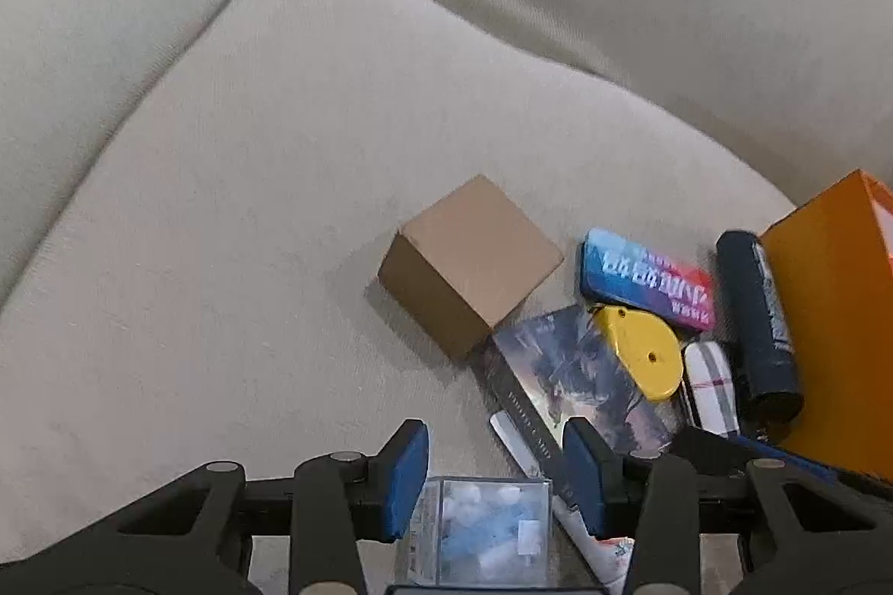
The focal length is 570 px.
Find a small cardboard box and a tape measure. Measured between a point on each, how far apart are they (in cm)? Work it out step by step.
Small cardboard box: pixel (471, 264), depth ≈ 23.4 cm
Tape measure: pixel (638, 352), depth ≈ 28.9 cm
Gap across the image ≈ 9.4 cm
Depth gap = 28.9 - 23.4 = 5.5 cm
Total distance = √(gap across the image² + depth gap²) = √(9.4² + 5.5²) = 10.9 cm
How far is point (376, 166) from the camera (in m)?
0.29
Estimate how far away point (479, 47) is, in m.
0.39
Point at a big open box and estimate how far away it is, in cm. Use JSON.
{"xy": [866, 321], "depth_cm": 28.1}
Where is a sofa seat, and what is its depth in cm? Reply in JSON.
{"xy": [251, 214], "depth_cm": 25.0}
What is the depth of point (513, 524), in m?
0.20
